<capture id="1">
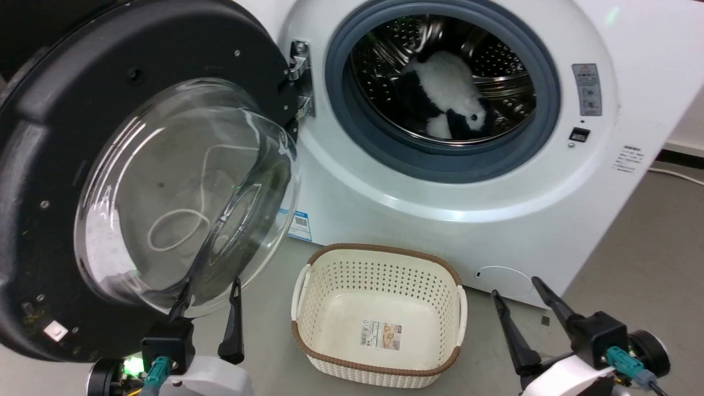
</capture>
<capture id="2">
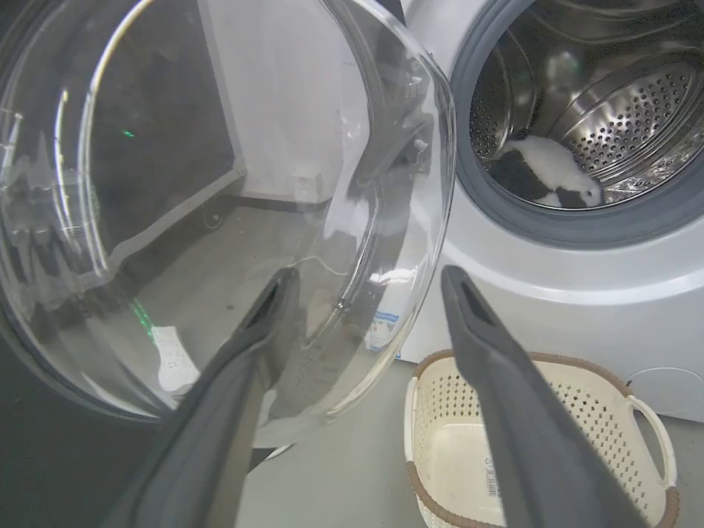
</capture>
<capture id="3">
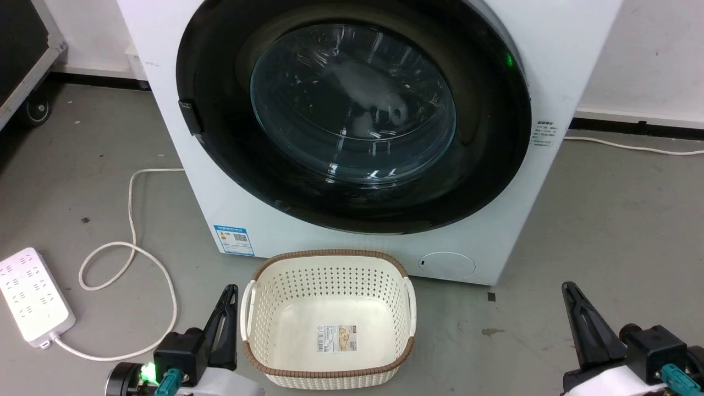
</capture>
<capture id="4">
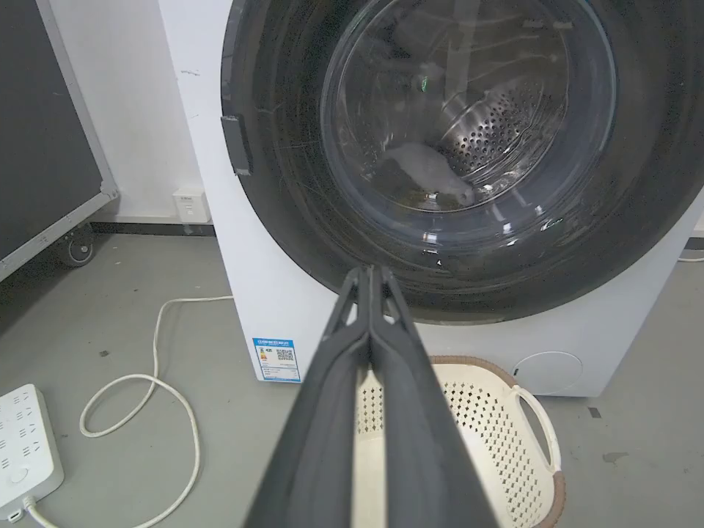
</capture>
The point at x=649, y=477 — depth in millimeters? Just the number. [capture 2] 385
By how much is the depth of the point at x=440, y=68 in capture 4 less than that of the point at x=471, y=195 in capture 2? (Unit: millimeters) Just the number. 89
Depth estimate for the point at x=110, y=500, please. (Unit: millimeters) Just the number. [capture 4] 544
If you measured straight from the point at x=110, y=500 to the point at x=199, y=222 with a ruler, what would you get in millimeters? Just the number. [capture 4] 777
